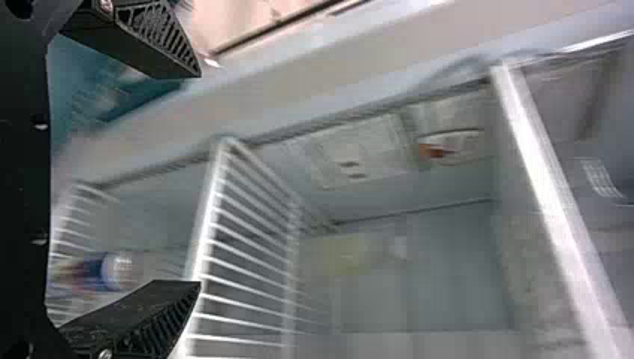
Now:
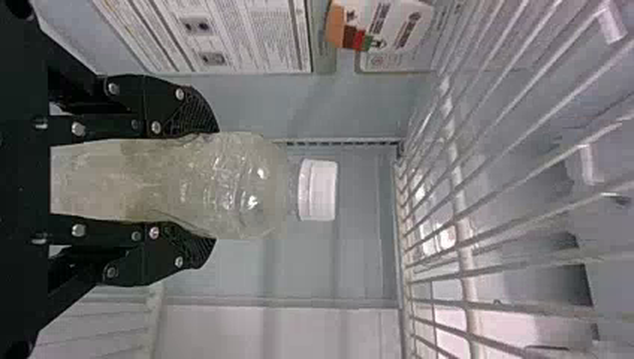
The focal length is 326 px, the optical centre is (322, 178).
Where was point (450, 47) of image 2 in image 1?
[496, 148]
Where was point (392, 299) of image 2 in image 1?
[512, 323]
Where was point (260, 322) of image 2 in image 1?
[410, 344]
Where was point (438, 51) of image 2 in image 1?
[492, 148]
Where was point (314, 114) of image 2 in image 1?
[422, 192]
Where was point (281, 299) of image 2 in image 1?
[422, 327]
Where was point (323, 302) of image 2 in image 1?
[455, 328]
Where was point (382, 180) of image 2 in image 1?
[485, 229]
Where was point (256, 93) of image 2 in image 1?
[382, 188]
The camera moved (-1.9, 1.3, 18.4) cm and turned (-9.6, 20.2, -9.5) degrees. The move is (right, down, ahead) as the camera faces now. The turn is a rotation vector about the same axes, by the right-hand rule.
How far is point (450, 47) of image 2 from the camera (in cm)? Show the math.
Match in image 1: (496, 148)
Lens distortion: small
Corrected for the turn = (496, 148) rotated by (9.6, -20.2, 9.5) degrees = (376, 116)
Shift in x = 376 − 450 = -74 px
Pixels from centre = 376 − 322 = 54 px
Depth = (focal length × move right − pixels from centre × move ahead) / shift = (326 × (-1.9) − 54 × 18.4) / (-74) = (-619.4 − 993.6) / (-74) = -1613 / (-74) = 21.8 cm
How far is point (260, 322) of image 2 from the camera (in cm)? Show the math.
Match in image 1: (410, 344)
Lens distortion: small
Corrected for the turn = (410, 344) rotated by (9.6, -20.2, 9.5) degrees = (270, 280)
Shift in y = 280 − 322 = -42 px
Pixels from centre = 280 − 178 = 102 px
Depth = (focal length × move down − pixels from centre × move ahead) / shift = (326 × 1.3 − 102 × 18.4) / (-42) = (423.8 − 1876.8) / (-42) = -1453 / (-42) = 34.6 cm
